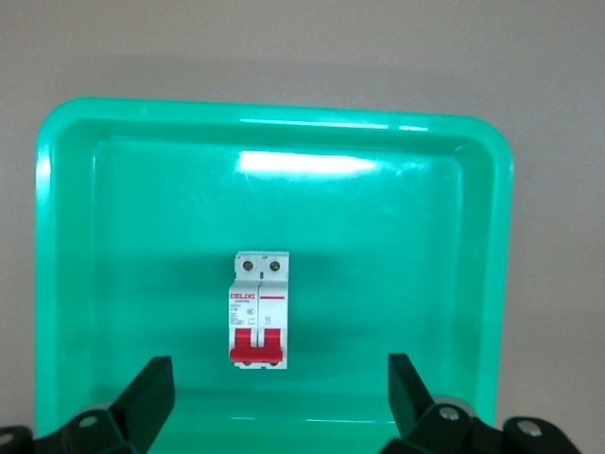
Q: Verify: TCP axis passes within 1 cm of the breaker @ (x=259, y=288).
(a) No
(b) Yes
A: a
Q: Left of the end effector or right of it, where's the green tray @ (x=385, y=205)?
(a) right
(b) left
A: a
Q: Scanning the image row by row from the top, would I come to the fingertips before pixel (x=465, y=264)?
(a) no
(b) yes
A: a
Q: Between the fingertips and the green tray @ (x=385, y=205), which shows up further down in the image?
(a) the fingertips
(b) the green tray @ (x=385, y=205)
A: a
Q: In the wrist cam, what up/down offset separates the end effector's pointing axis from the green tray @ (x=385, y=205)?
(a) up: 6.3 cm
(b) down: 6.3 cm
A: a
